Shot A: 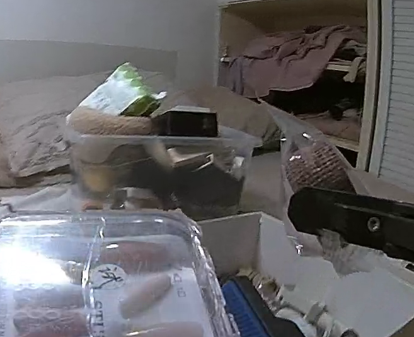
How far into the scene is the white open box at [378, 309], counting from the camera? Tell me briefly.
Estimated at 40.3 cm.
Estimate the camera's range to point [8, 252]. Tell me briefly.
Estimated at 10.8 cm.
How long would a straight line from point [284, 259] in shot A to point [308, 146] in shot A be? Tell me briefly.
Somewhere around 40.5 cm.
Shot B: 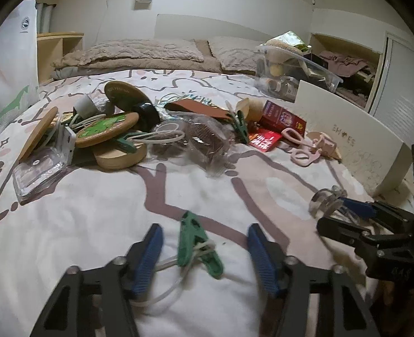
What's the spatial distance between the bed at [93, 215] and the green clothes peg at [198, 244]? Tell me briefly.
About 8.8 cm apart.
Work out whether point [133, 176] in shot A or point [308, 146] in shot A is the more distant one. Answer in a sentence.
That's point [133, 176] in shot A.
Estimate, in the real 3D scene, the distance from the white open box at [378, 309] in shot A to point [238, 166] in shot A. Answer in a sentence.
The distance is about 42.3 cm.
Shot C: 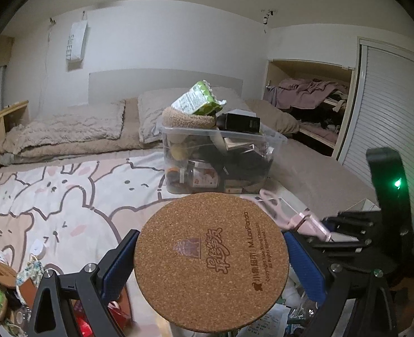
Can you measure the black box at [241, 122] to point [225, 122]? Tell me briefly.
4.5 cm or so.
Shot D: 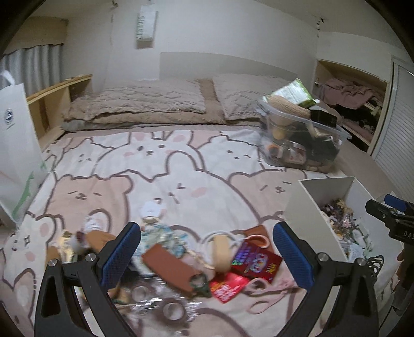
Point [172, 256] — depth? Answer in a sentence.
Point [172, 256] sits about 24.3 cm away.
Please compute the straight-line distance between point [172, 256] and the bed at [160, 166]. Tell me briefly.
Just about 31.3 cm.
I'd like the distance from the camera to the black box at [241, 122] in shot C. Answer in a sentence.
I'd say 44.6 cm.
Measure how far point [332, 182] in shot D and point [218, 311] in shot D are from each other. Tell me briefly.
~40.2 cm
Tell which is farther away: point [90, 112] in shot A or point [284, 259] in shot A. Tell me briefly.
Looks like point [90, 112] in shot A.
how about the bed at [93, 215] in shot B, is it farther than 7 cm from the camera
yes
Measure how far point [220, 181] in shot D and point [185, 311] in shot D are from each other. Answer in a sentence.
I get 34.6 cm.
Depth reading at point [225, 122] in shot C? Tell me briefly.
Depth: 44.3 cm.
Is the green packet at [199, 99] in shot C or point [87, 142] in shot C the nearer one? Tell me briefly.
The green packet at [199, 99] in shot C, I think.
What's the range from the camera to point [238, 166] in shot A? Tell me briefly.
Approximately 76.6 cm.
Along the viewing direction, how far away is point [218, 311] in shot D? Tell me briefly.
Looks like 19.3 cm.
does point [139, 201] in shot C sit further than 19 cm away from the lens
yes
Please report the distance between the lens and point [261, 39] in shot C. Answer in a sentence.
That's 113.0 cm.
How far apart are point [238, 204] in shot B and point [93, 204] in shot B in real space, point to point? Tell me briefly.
Approximately 12.8 cm.
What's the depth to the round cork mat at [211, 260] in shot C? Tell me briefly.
Somewhere near 8.6 cm.
